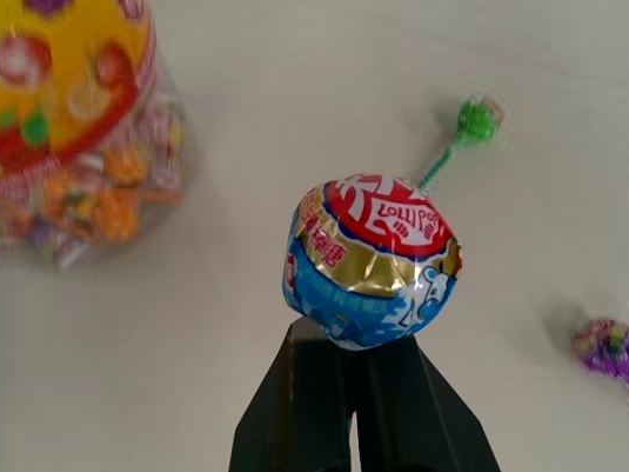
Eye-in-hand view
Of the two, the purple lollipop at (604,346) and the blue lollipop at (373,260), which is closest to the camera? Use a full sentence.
Comparing the purple lollipop at (604,346) with the blue lollipop at (373,260), the nearer to the camera is the blue lollipop.
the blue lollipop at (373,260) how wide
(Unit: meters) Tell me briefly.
The blue lollipop at (373,260) is roughly 0.029 meters across.
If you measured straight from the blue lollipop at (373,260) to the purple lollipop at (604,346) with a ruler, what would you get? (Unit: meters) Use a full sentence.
The distance from the blue lollipop at (373,260) to the purple lollipop at (604,346) is 0.179 meters.
